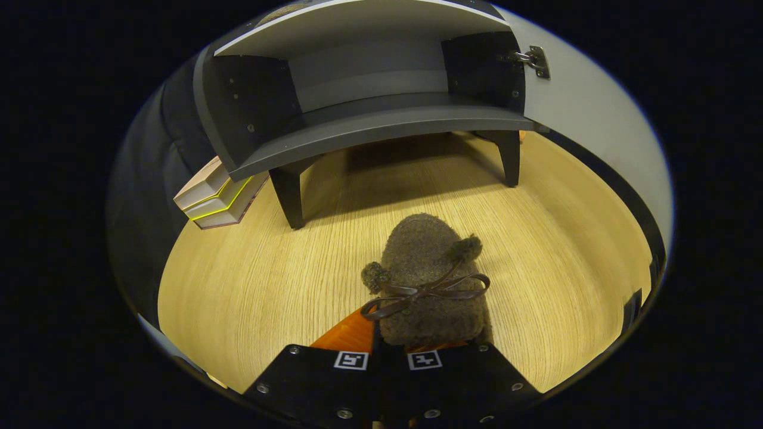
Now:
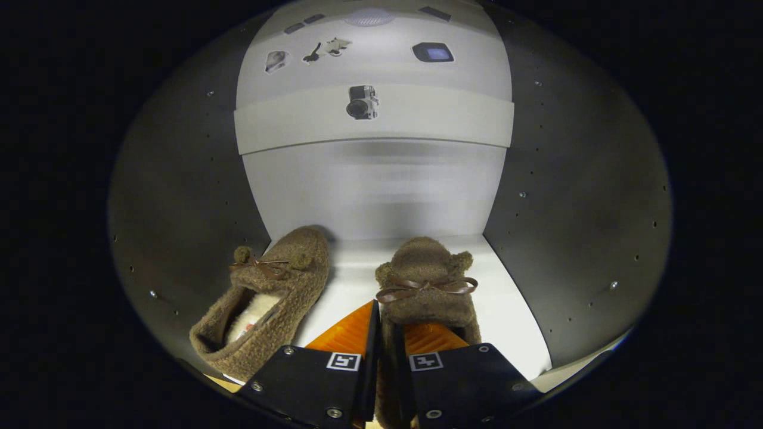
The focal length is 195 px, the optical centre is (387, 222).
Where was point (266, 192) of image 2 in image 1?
[306, 84]
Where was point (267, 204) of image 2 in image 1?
[307, 92]
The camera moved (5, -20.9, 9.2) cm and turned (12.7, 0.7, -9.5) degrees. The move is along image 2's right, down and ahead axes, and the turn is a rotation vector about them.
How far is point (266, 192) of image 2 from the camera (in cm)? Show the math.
Match in image 1: (306, 84)
Lens distortion: too large to triangulate
Depth by eye ≈ 21.7 cm
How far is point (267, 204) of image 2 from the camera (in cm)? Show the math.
Match in image 1: (307, 92)
Lens distortion: too large to triangulate
Depth by eye ≈ 22.8 cm
